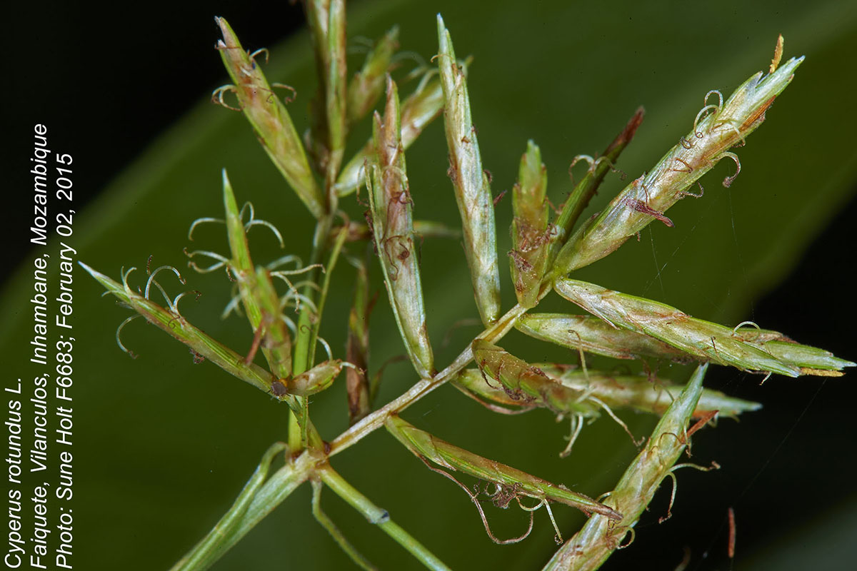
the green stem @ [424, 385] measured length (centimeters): 1.2
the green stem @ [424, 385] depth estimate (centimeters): 4.8
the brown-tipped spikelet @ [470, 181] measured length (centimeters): 1.4
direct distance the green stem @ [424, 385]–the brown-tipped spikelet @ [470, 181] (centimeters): 0.9
